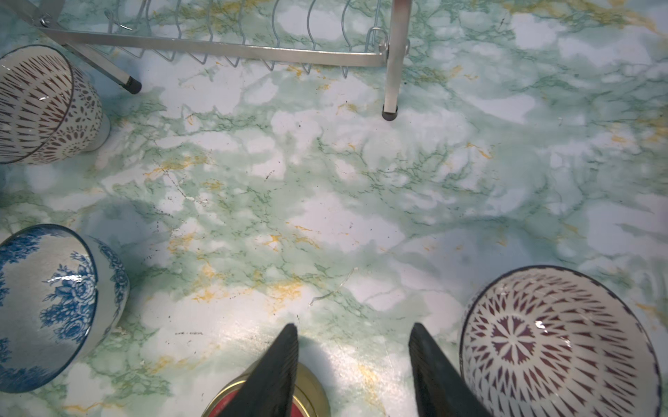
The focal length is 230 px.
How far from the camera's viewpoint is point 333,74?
266mm

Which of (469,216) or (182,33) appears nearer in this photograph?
(469,216)

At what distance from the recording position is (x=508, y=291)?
0.192 m

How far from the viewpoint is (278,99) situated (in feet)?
0.871

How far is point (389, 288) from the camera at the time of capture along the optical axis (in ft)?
0.719

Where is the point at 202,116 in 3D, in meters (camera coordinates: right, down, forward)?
(-0.167, -0.095, 0.269)

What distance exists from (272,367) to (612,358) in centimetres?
23.0

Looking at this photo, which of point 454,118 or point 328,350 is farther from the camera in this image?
point 454,118

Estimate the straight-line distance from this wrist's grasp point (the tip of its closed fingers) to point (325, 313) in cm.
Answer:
13.4

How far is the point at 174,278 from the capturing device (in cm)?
23.7

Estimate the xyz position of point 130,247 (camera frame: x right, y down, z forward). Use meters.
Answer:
(-0.229, 0.043, 0.246)

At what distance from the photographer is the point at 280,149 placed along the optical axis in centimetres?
25.4

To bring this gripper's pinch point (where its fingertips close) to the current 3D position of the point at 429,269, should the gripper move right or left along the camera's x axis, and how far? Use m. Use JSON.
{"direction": "right", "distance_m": 0.077}

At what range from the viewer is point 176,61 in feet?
0.940

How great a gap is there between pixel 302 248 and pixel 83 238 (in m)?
0.179

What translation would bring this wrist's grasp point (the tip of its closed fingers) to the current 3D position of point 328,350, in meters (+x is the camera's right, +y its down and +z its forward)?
(-0.018, 0.074, 0.118)

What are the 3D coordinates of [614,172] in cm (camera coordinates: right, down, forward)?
(25.7, -2.9, 22.4)

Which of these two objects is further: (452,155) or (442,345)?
(452,155)

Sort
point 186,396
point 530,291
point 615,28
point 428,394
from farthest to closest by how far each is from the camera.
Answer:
point 615,28, point 186,396, point 530,291, point 428,394

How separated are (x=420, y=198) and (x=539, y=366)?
161mm

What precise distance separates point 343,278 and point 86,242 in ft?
0.708

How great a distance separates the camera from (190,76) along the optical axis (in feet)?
0.921

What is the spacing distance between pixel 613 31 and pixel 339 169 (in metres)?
0.329

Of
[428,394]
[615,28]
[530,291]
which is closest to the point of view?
[428,394]

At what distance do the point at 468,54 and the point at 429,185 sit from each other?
149 mm

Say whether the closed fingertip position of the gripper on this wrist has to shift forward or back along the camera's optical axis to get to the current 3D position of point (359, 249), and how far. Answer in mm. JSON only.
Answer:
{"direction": "forward", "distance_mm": 133}

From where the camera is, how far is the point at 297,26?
28.2 cm
